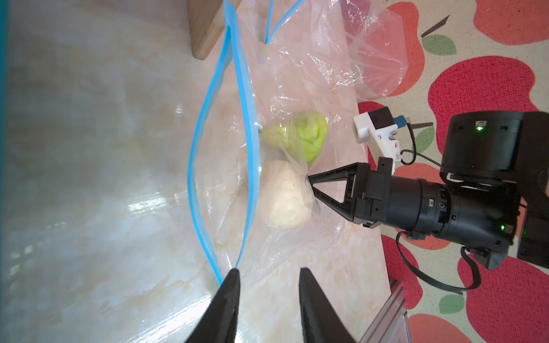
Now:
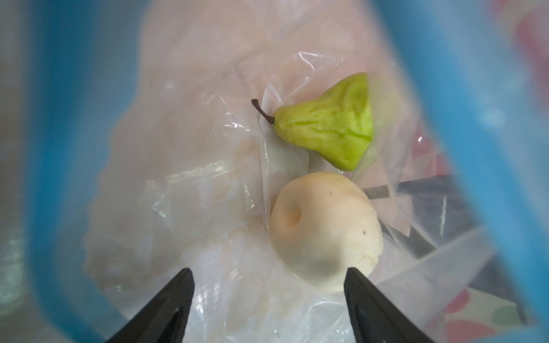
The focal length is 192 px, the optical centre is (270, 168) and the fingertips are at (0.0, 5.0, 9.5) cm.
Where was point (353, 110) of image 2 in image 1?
[301, 127]
